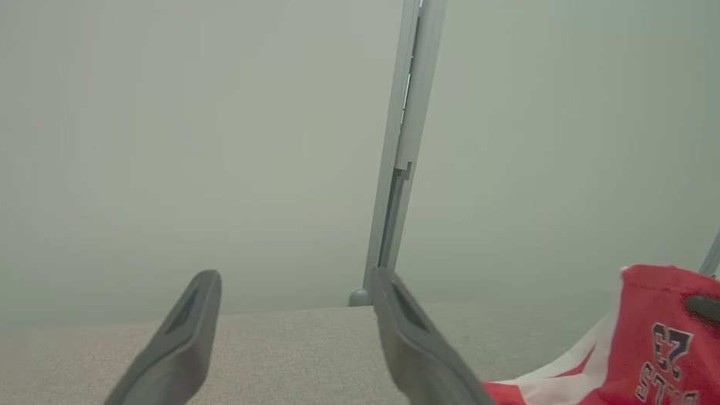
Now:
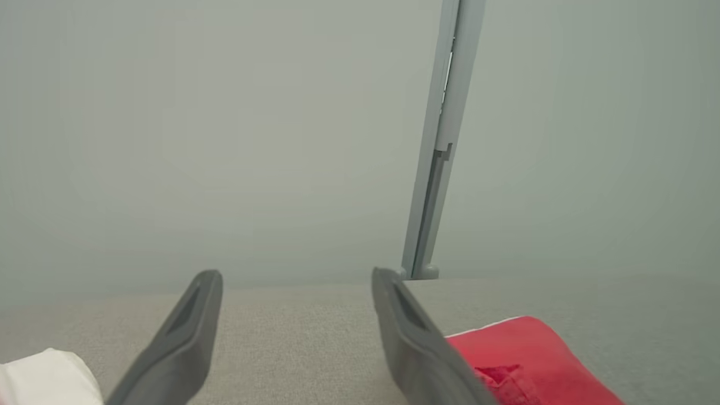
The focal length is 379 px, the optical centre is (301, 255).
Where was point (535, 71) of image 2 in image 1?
[491, 93]
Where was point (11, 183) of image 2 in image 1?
out of view
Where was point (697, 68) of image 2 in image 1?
[640, 94]
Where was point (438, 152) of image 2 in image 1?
[397, 171]
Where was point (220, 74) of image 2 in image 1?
[167, 83]
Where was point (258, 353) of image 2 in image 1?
[201, 402]
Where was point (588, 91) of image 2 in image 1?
[541, 114]
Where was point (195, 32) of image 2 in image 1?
[139, 37]
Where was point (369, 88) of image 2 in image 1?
[328, 104]
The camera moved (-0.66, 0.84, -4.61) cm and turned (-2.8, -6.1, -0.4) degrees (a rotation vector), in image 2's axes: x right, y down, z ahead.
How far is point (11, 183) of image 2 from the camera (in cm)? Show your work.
Match in image 1: out of view, so can't triangulate
Estimated depth ≈ 62.2 cm
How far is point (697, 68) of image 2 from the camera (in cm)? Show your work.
Match in image 1: (640, 94)
Lens distortion: too large to triangulate
Estimated depth ≈ 70.3 cm
